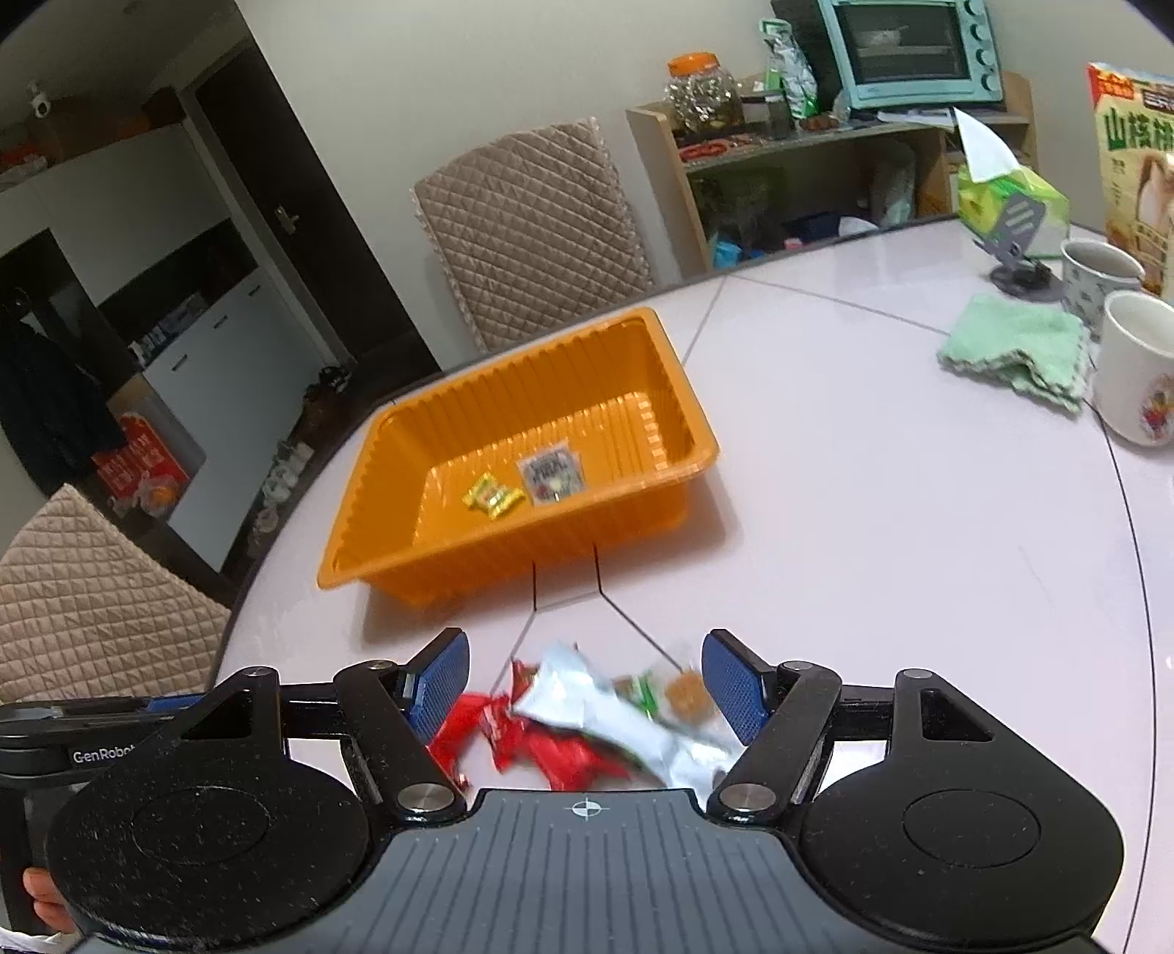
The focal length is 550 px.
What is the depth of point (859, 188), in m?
1.148
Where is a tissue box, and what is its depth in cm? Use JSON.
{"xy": [1010, 199], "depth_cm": 35.7}
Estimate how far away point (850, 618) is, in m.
0.268
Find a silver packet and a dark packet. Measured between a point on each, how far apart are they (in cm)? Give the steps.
Silver packet: at (588, 698), depth ≈ 25.4 cm
Dark packet: at (552, 478), depth ≈ 39.6 cm
Gap in the image plane ≈ 11.6 cm
Depth gap = 39.6 - 25.4 = 14.2 cm
Distance = √(gap in the image plane² + depth gap²) = √(11.6² + 14.2²) = 18.3 cm
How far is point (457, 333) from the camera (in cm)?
148.7
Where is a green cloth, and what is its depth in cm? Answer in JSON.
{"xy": [1021, 353], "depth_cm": 29.8}
